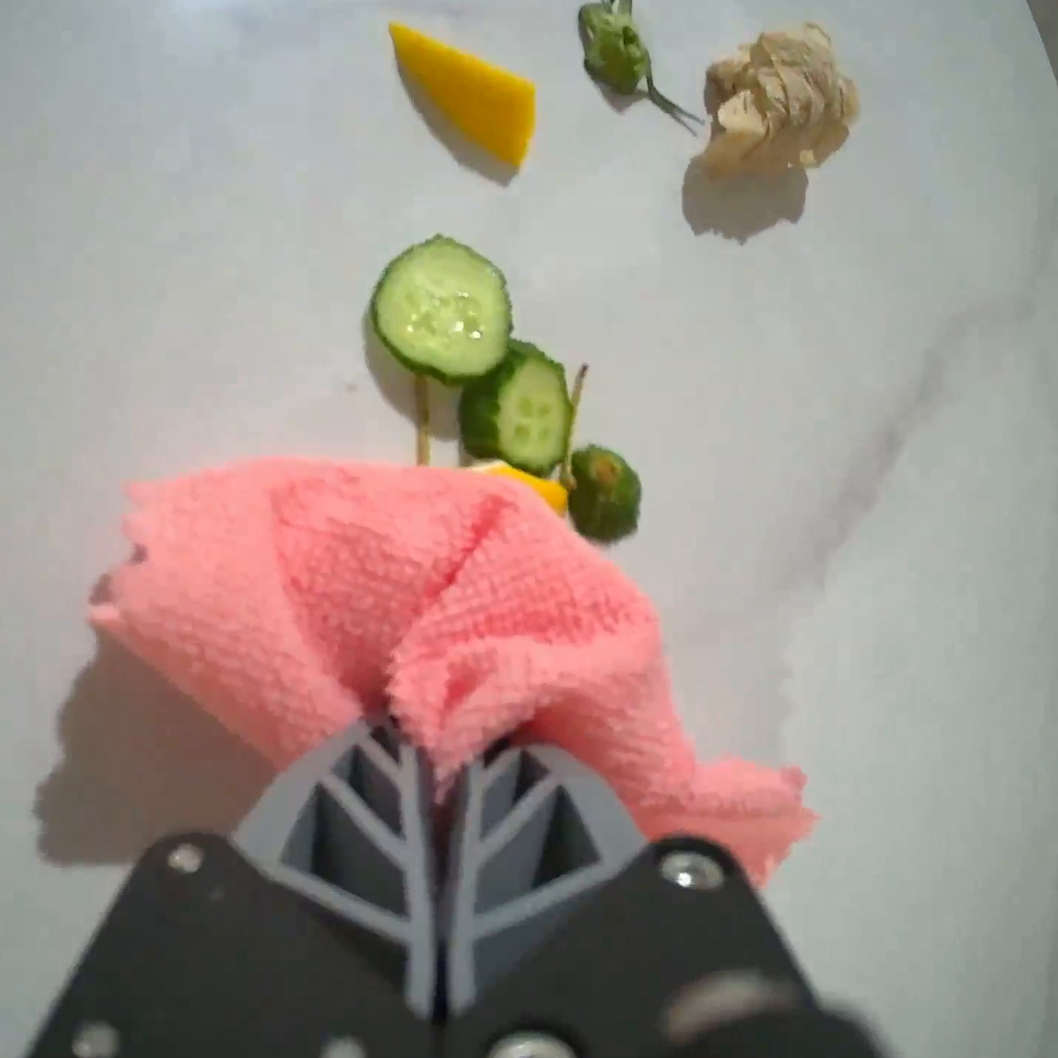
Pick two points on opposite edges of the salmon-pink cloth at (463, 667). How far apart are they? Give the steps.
Actual size ≈ 4.9 cm
Edge pixels: (437, 782), (507, 480)
Size in pixels = sqrt((507 - 437)^2 + (782 - 480)^2) = 310 px
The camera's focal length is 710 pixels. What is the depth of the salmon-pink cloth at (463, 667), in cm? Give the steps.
Depth = focal length * actual size / size in pixels = 710 * 4.9 / 310 = 11.2 cm
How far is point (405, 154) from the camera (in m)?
0.139
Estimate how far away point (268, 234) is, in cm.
12.2
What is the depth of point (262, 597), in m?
0.112
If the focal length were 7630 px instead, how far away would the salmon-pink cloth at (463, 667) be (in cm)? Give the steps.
Depth = focal length * actual size / size in pixels = 7630 * 4.9 / 310 = 120.6 cm
